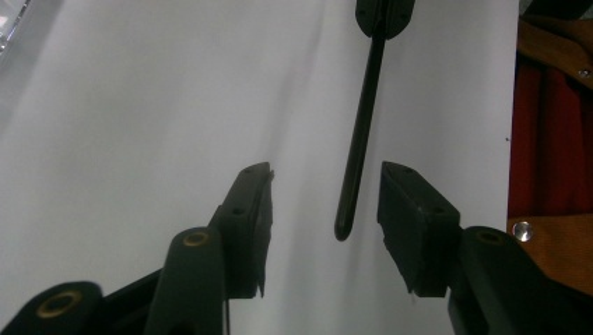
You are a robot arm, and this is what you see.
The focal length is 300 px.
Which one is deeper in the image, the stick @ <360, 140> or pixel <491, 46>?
pixel <491, 46>
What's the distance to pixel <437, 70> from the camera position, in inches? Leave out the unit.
7.5
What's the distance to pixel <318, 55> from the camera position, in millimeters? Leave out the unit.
191
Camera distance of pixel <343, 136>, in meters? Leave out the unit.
0.178
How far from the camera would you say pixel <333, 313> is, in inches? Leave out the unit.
6.0
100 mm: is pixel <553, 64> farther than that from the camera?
Yes.
